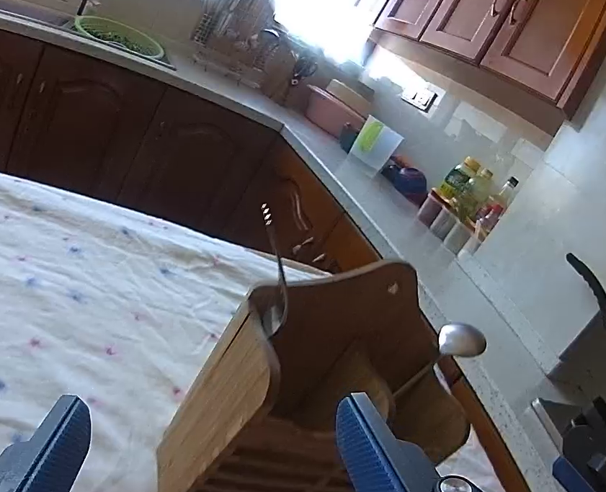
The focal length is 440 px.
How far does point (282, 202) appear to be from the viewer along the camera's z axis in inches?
46.59

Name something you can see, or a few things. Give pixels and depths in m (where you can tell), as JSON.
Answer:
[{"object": "silver metal spoon", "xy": [457, 343], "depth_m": 0.283}, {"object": "slatted wooden utensil holder", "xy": [230, 433], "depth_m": 0.185}, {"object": "silver metal fork", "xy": [280, 282]}]

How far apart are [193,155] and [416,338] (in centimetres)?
111.3

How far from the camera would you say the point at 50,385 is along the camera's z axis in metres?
0.247

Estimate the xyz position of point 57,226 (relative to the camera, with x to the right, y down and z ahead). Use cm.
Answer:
(-23.7, -2.3, 38.6)

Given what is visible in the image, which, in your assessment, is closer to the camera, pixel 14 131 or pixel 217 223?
pixel 14 131

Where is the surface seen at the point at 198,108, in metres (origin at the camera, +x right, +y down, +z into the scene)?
(-0.280, -0.392, 1.190)

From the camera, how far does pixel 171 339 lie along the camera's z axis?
357 mm

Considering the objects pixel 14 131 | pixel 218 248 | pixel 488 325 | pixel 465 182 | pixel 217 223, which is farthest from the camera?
pixel 217 223

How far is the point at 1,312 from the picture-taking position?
26.7 cm

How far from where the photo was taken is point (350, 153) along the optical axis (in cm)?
148.8

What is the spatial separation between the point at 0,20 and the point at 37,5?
504 millimetres

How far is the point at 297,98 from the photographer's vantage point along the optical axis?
1.692 metres

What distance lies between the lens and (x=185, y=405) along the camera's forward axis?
0.246 metres

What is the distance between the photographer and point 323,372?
25.6 centimetres

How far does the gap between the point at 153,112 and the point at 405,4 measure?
98.4 cm

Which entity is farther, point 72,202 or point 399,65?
point 399,65

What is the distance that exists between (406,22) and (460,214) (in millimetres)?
742
